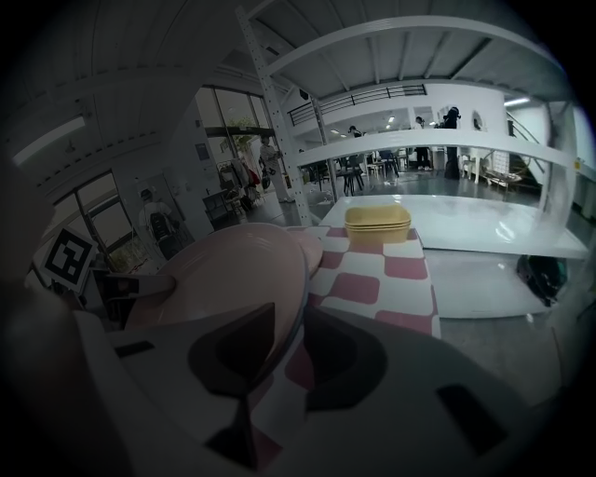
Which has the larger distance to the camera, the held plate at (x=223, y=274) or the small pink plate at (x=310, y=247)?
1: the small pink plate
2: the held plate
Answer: 1
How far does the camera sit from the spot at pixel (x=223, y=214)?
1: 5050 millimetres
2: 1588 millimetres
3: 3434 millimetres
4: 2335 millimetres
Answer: 3
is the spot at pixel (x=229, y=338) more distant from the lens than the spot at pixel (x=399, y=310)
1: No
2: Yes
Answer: 1
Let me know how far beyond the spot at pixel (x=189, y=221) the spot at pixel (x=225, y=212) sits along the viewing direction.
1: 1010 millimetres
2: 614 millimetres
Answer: 1
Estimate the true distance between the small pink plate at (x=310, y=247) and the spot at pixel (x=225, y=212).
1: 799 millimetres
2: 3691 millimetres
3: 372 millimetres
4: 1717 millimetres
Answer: 2
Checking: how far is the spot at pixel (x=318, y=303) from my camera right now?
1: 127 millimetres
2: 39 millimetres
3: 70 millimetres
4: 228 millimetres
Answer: 4
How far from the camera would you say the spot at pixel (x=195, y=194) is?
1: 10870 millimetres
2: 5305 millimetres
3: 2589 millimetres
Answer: 3
